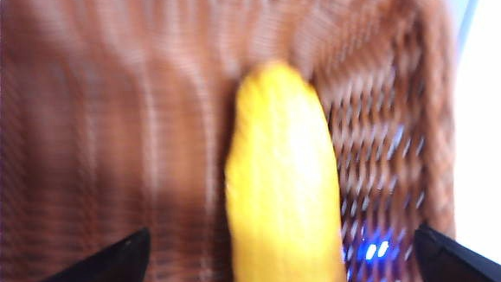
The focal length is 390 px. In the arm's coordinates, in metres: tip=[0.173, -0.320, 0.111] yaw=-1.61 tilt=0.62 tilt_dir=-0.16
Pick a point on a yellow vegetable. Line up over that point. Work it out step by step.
Yellow vegetable: at (285, 238)
Going straight down, the gripper lands at: (273, 247)
Gap right in the picture: about 0.006 m
Gap up in the picture: about 0.005 m
Picture right, in the arm's axes = (cos(yaw), sin(yaw)) = (cos(-1.61), sin(-1.61)) = (-0.039, -0.999)
Picture up, in the arm's axes = (-sin(yaw), cos(yaw)) = (0.999, -0.039)
Move = gap right * picture right + gap up * picture up = 0.006 * (-0.039, -0.999) + 0.005 * (0.999, -0.039) = (0.005, -0.006) m
Goal = tip + move = (0.173, -0.320) + (0.005, -0.006) = (0.178, -0.326) m
Distance to move = sqrt(0.005^2 + (-0.006)^2) = 0.008 m
Already lined up (within 0.02 m)? 0.008 < 0.02, so yes
